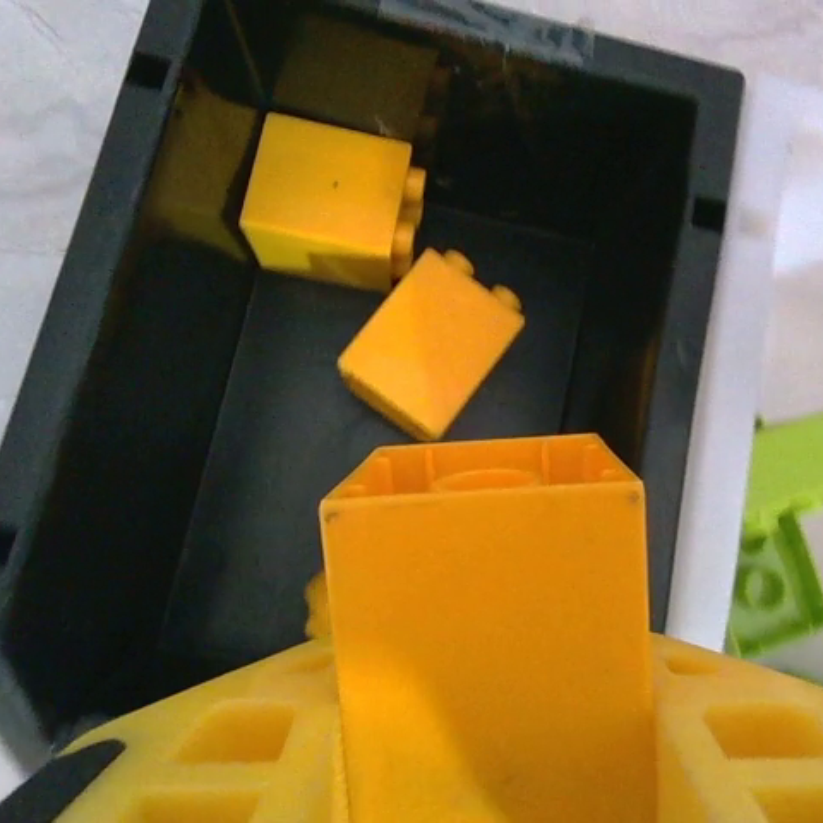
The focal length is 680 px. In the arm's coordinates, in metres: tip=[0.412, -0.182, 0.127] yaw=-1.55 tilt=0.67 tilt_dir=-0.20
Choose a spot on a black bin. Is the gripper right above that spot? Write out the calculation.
Black bin: pixel (141, 558)
Where the gripper would land: (501, 668)
Error right in the image: about -0.073 m
Error up in the image: about 0.014 m
Image right, in the arm's axes = (cos(yaw), sin(yaw)) = (cos(-1.55), sin(-1.55)) = (0.021, -1.000)
Image up, in the arm's axes = (-sin(yaw), cos(yaw)) = (1.000, 0.021)
Move = error right * image right + error up * image up = -0.073 * (0.021, -1.000) + 0.014 * (1.000, 0.021) = (0.012, 0.073) m
Target = tip + move = (0.412, -0.182) + (0.012, 0.073) = (0.424, -0.109) m
Length of the move = sqrt(0.012^2 + 0.073^2) = 0.074 m
Lined up (within 0.02 m)? 0.074 >= 0.02, so no
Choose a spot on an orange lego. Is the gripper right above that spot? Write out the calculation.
Orange lego: pixel (431, 343)
Where the gripper would land: (501, 668)
Error right in the image: about -0.006 m
Error up in the image: about 0.066 m
Image right, in the arm's axes = (cos(yaw), sin(yaw)) = (cos(-1.55), sin(-1.55)) = (0.021, -1.000)
Image up, in the arm's axes = (-sin(yaw), cos(yaw)) = (1.000, 0.021)
Move = error right * image right + error up * image up = -0.006 * (0.021, -1.000) + 0.066 * (1.000, 0.021) = (0.066, 0.007) m
Target = tip + move = (0.412, -0.182) + (0.066, 0.007) = (0.478, -0.175) m
Length of the move = sqrt(0.066^2 + 0.007^2) = 0.066 m
Lined up (within 0.02 m)? 0.066 >= 0.02, so no
